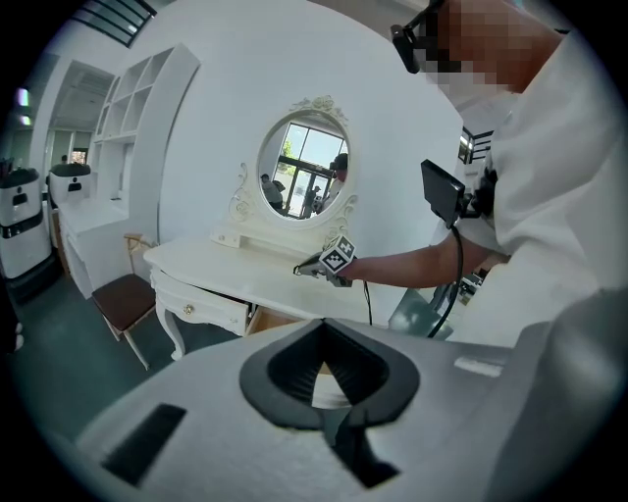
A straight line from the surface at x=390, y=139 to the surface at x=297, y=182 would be 22.3 inches long.
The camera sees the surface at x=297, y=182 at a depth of 29.4 inches.
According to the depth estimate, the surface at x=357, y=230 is 32.2 inches from the camera.
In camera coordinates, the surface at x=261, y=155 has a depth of 26.4 inches.
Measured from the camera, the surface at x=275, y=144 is 26.4 inches away.
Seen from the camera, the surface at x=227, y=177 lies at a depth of 27.2 inches.
